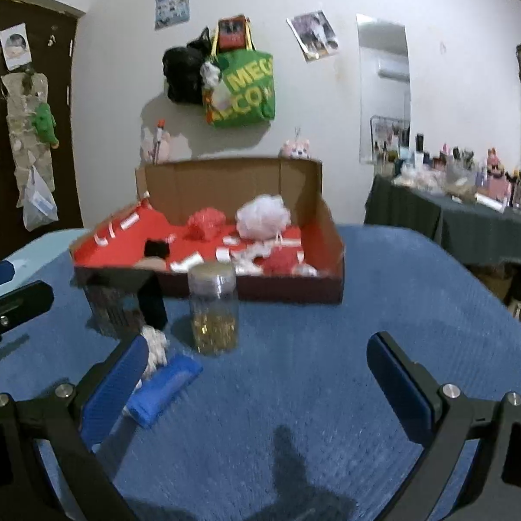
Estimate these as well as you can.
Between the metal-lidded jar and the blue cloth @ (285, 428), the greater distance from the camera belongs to the metal-lidded jar.
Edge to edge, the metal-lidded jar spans 3.9 cm.
